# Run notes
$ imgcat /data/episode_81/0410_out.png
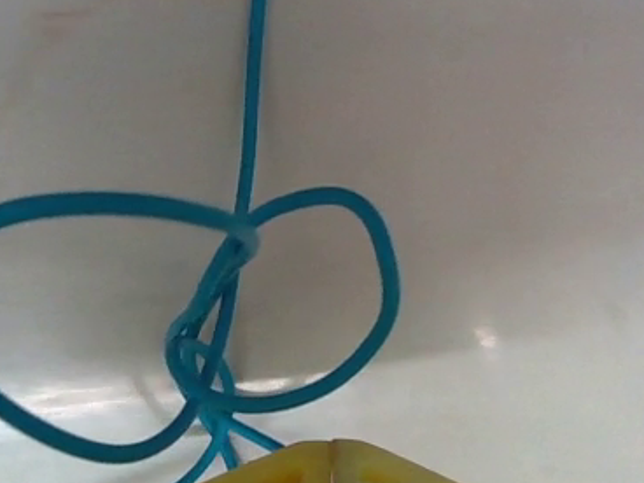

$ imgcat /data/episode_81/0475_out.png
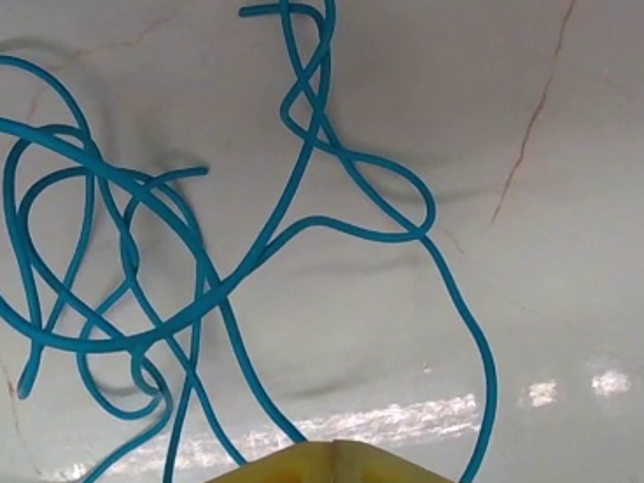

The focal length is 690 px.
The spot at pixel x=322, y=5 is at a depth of 142 millimetres.
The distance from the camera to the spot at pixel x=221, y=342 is 161 millimetres.
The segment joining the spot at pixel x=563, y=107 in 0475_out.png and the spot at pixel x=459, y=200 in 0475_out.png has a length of 29 millimetres.
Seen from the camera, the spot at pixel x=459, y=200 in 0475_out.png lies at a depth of 151 millimetres.
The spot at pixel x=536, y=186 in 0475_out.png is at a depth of 149 millimetres.
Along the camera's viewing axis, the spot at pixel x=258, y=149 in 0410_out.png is 97 millimetres out.
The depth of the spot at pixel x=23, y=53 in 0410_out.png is 89 millimetres.
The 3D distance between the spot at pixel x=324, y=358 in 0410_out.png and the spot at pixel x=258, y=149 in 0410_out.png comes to 35 millimetres.
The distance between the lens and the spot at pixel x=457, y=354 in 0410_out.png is 111 millimetres.
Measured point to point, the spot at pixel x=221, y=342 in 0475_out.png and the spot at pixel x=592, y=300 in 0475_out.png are 85 millimetres apart.
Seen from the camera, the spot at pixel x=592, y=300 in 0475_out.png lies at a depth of 154 millimetres.
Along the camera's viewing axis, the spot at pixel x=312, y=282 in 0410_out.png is 104 millimetres out.
